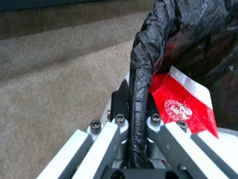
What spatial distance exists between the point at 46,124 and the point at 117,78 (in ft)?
0.891

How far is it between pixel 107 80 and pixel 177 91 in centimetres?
30.1

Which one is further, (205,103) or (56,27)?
(56,27)

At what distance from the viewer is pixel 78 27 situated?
1.750ft

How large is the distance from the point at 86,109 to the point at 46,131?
0.127m

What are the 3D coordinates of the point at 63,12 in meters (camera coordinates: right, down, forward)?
(-0.245, -0.251, 0.538)

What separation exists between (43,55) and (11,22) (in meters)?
0.152

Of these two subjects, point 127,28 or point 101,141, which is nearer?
point 101,141

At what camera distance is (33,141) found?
1.138 feet

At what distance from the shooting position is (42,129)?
363 millimetres

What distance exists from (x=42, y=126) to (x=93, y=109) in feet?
0.509

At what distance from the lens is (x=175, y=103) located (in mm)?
211

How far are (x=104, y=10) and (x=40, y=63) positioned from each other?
14.23 inches

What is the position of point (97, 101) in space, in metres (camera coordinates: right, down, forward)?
(-0.078, 0.035, 0.439)

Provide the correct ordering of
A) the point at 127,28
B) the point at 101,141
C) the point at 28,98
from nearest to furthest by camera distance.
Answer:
the point at 101,141 → the point at 28,98 → the point at 127,28

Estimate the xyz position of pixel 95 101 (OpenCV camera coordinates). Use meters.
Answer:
(-0.085, 0.034, 0.438)

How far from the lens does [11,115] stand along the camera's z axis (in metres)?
0.355

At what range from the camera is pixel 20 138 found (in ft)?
1.117

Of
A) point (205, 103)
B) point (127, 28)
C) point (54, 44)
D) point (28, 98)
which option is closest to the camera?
point (205, 103)

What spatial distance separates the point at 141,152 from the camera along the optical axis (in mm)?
88

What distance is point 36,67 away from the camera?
1.385 ft

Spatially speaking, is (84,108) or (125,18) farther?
(125,18)

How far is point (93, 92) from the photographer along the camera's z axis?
44.7 cm
